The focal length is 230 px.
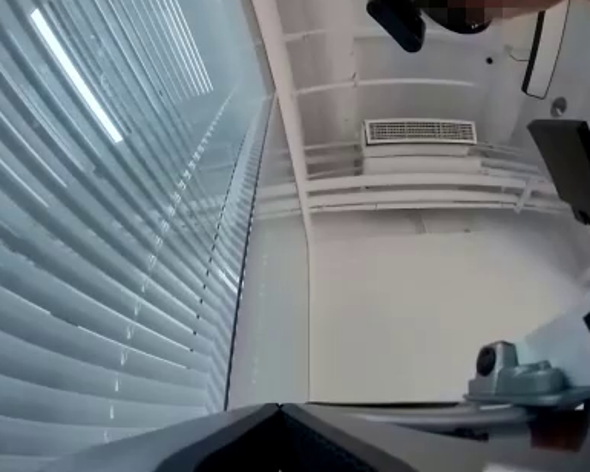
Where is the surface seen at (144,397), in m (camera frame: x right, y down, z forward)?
(-0.143, 0.150, 0.158)

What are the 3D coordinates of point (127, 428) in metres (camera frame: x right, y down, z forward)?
(-0.146, 0.162, 0.126)

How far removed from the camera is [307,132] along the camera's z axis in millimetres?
2276

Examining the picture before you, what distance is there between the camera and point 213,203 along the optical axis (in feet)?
1.304

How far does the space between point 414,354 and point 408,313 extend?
1.048ft

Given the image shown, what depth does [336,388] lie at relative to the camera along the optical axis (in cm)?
132.7

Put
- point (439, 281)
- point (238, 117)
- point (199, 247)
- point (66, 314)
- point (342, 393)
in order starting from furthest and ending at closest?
1. point (439, 281)
2. point (342, 393)
3. point (238, 117)
4. point (199, 247)
5. point (66, 314)

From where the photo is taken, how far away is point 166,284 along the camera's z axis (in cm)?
23.5

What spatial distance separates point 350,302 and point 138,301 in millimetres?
1710

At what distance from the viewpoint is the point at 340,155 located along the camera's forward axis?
234.2 cm

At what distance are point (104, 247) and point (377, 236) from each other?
2.183 meters

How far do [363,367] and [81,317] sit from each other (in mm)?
1662

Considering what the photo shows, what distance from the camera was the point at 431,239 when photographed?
2.051 metres

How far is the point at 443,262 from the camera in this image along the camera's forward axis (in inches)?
73.91

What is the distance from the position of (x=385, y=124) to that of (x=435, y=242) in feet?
3.746

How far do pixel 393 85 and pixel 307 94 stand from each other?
2.574ft

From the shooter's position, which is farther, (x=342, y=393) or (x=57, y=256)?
(x=342, y=393)

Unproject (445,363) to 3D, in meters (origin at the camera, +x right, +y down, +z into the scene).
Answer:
(1.112, 0.867, 1.358)

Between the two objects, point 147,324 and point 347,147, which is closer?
point 147,324

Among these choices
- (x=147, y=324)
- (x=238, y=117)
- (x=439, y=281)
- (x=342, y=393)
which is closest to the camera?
(x=147, y=324)

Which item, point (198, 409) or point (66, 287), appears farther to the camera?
point (198, 409)

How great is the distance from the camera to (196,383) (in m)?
0.249

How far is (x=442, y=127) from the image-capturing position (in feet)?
6.243
